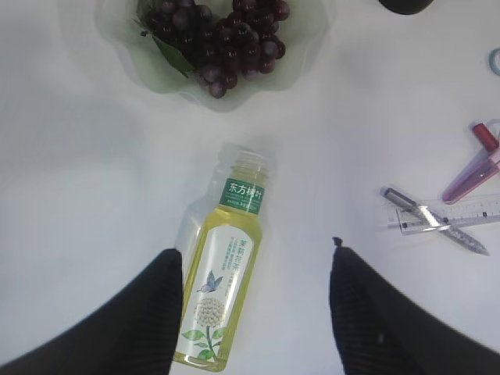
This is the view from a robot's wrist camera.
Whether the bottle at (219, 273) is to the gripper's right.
No.
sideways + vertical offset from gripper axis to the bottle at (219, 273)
Left by 31 millimetres, then down by 135 millimetres.
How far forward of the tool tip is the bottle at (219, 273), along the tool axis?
~192 millimetres.
